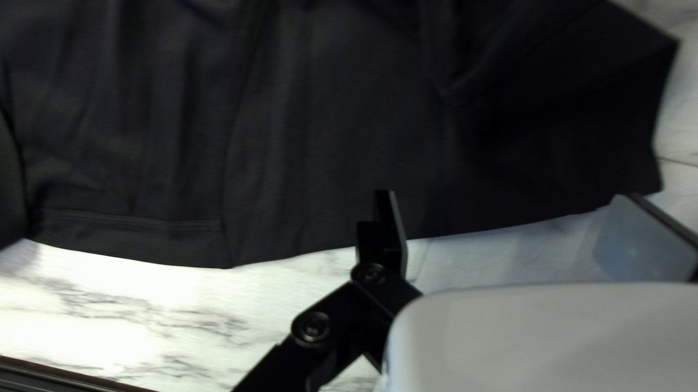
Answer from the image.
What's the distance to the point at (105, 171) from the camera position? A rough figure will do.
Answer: The depth is 0.22 meters.
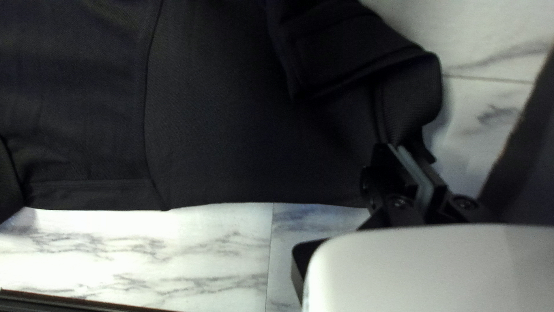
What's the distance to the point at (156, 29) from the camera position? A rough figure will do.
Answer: The depth is 0.20 meters.
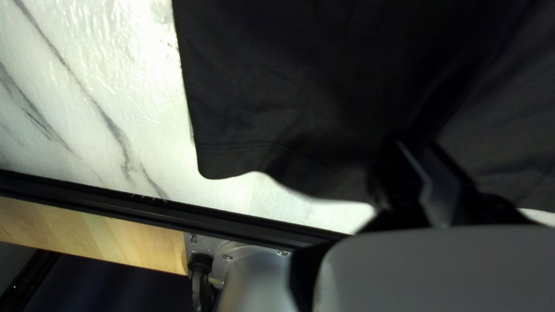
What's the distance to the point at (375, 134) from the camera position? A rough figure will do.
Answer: The depth is 0.17 meters.
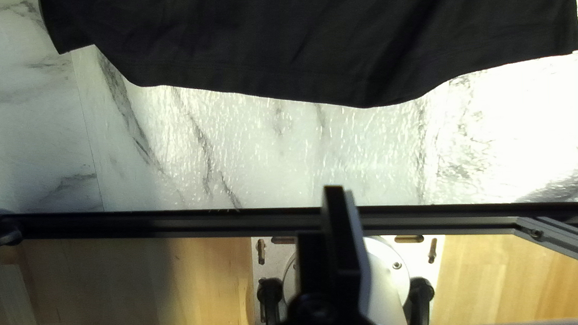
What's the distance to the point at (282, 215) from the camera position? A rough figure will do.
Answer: The depth is 0.50 meters.
